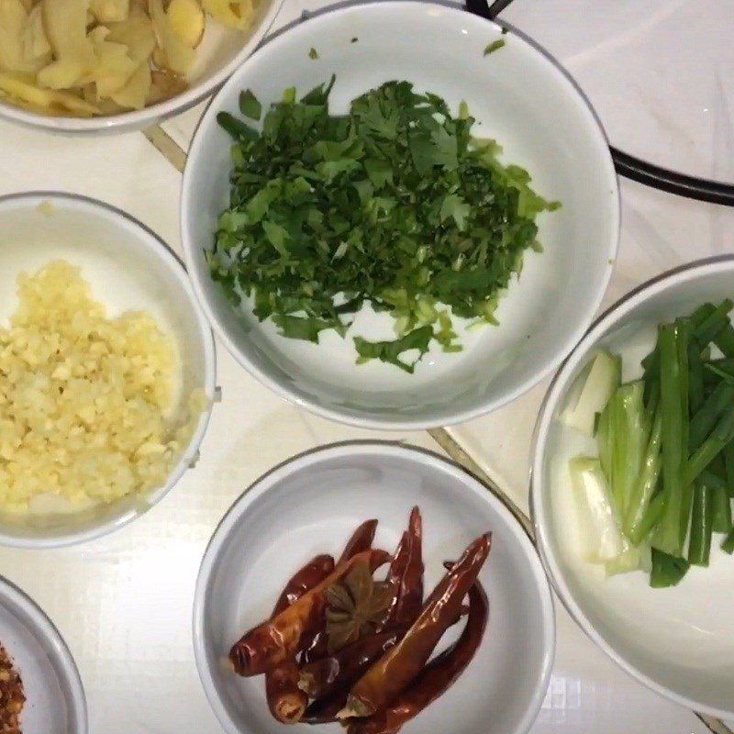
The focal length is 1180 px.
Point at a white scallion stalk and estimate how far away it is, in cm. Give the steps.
Location: (600, 519)
Edge pixels: (577, 457), (620, 572)
Size in the image = sqrt((620 - 577)**2 + (572 - 457)**2) = 123 px
Real size ~ 3.7 cm
Distance = focal length * real size / size in the image = 1180 * 3.7 / 123 = 35.5 cm
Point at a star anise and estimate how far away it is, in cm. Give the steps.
Location: (355, 606)
Edge pixels: (329, 653), (372, 574)
Size in the image = sqrt((372 - 329)**2 + (653 - 574)**2) = 90 px
Real size ~ 2.6 cm
Distance = focal length * real size / size in the image = 1180 * 2.6 / 90 = 34.1 cm
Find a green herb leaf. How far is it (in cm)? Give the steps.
Location: (395, 348)
Edge pixels: (358, 353), (429, 342)
Size in the image = sqrt((429 - 358)**2 + (353 - 342)**2) = 72 px
Real size ~ 2.1 cm
Distance = focal length * real size / size in the image = 1180 * 2.1 / 72 = 34.4 cm
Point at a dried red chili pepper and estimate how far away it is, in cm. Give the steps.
Location: (418, 637)
Edge pixels: (345, 717), (490, 536)
Size in the image = sqrt((490 - 345)**2 + (717 - 536)**2) = 232 px
Real size ~ 6.8 cm
Distance = focal length * real size / size in the image = 1180 * 6.8 / 232 = 34.6 cm
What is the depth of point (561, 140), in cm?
33.0
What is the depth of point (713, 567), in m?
0.357
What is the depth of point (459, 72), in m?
0.335
